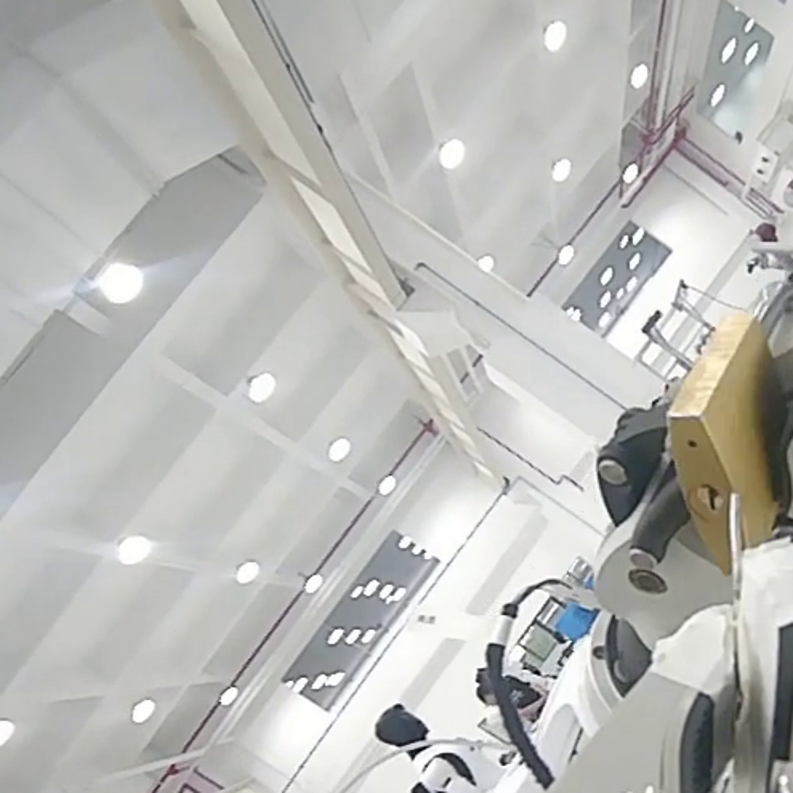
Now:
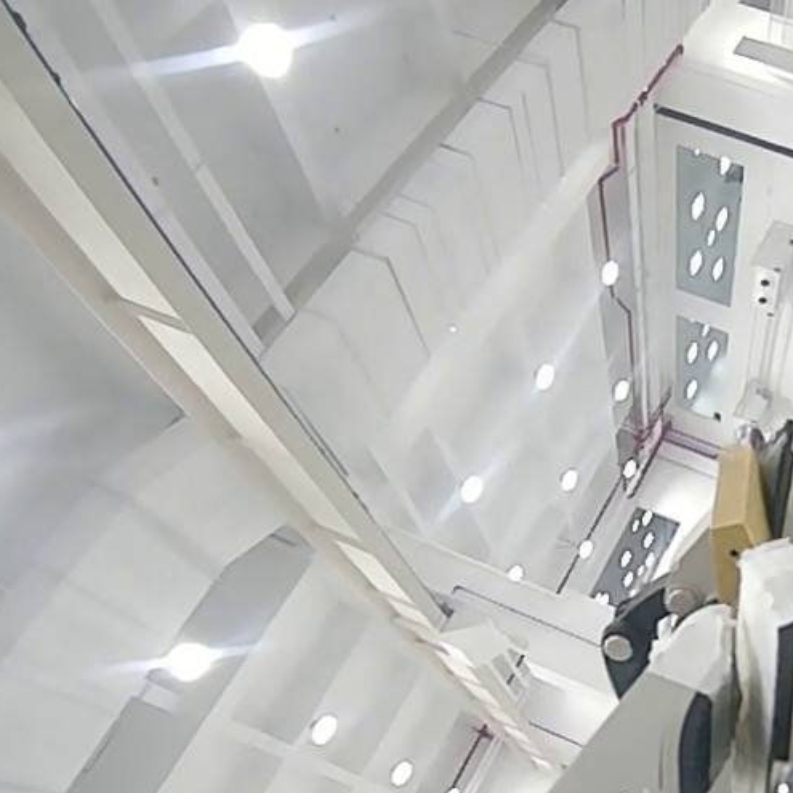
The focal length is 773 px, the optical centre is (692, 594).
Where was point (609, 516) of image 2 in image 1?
[598, 223]
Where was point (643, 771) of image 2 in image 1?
moved
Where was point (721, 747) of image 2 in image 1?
on the gripper
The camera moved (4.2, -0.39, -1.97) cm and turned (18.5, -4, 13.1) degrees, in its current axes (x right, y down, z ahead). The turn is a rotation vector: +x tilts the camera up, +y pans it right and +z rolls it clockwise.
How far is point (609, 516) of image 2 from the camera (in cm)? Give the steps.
In image 1: (598, 223)
Lens distortion: small
With the camera's turn undone = (598, 223) rotated by (-18.5, 4, -13.1) degrees = (611, 518)
Disparity in x = 611 - 609 = 2 px, too small to triangulate
Estimated depth ~ 789.7 cm
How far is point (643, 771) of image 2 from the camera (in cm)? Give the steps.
In image 1: it moved, so can't triangulate
Estimated depth ~ 11.3 cm
